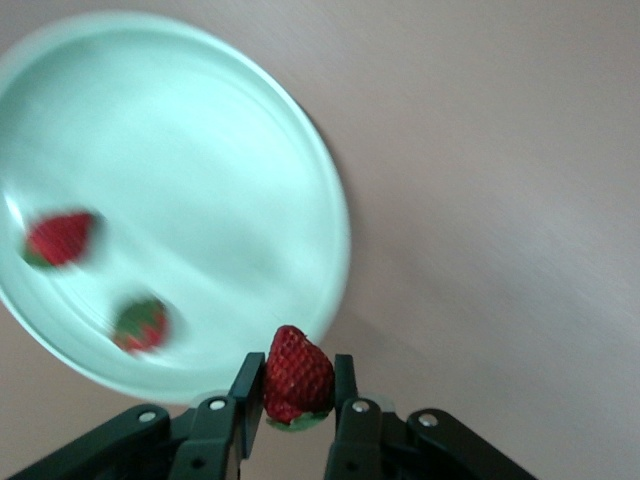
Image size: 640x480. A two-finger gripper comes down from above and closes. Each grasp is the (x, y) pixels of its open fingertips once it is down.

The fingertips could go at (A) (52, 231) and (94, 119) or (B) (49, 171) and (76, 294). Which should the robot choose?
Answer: B

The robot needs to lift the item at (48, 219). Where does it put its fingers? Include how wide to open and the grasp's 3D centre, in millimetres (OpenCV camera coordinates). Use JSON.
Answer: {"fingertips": [[24, 231], [112, 248]], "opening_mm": 52, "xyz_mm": [-143, -2, 216]}

